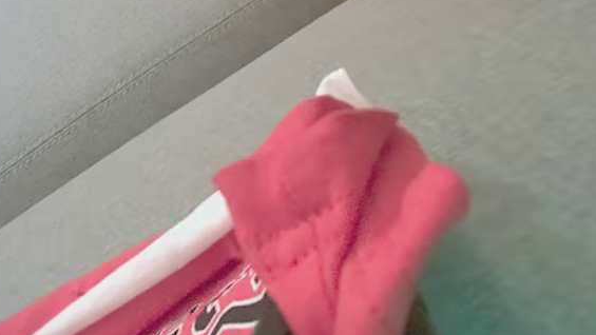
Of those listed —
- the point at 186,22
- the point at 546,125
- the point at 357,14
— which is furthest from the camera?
the point at 186,22

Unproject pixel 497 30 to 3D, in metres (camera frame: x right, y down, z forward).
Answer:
(0.089, -0.061, 0.227)

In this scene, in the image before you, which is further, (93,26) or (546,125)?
(93,26)

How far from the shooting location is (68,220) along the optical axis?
0.271 metres

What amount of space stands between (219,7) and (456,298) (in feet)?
1.277

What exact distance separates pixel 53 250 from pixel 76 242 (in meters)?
0.013

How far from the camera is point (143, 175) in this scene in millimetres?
269

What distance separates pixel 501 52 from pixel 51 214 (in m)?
0.240

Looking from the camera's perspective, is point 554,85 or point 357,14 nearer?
point 554,85

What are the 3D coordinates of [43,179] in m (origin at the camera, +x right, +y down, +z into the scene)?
(-0.213, 0.011, 0.455)

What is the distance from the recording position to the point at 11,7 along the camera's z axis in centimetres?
64.8

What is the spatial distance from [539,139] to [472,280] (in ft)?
0.193

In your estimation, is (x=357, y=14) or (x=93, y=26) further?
(x=93, y=26)

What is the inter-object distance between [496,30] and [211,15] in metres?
0.302

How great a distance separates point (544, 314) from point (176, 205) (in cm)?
15.5

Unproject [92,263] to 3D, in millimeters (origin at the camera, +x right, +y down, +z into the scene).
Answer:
(-87, 42, 229)

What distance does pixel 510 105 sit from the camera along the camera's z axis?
19.0 centimetres

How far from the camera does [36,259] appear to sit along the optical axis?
0.840 feet

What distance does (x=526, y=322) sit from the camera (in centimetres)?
13.3

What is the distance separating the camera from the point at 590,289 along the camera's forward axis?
0.433 ft

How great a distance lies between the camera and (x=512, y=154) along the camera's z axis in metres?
0.173

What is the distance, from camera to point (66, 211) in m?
0.281

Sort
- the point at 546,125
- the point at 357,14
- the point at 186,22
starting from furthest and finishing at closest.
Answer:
the point at 186,22 → the point at 357,14 → the point at 546,125
